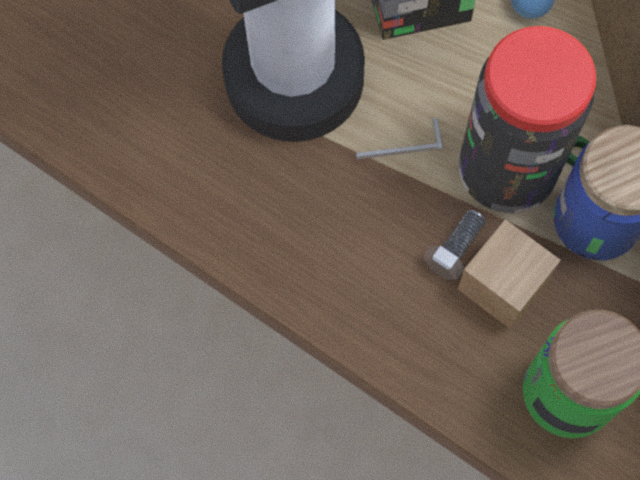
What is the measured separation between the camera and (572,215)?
78.8 cm

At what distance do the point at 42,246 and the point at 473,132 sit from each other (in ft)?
2.96

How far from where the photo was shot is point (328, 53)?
2.658 ft

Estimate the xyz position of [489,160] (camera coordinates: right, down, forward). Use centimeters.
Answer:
(11.0, -5.1, 77.2)

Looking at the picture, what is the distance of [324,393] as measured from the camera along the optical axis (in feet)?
4.85

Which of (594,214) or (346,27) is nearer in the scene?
(594,214)

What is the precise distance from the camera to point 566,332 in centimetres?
70.8

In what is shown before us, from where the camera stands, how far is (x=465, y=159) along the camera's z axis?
816 millimetres

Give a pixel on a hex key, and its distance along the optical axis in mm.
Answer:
(408, 149), 857 mm

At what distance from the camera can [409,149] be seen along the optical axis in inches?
33.75

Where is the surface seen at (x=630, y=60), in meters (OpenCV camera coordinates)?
(0.215, -0.124, 0.825)

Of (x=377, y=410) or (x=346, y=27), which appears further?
(x=377, y=410)

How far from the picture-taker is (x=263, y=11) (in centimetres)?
73.4

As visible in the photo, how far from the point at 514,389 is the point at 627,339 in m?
0.12

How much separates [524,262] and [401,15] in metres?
0.21

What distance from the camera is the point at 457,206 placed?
84.8cm

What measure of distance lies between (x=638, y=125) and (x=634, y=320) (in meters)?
0.14

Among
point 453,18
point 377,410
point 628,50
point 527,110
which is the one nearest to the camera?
point 527,110
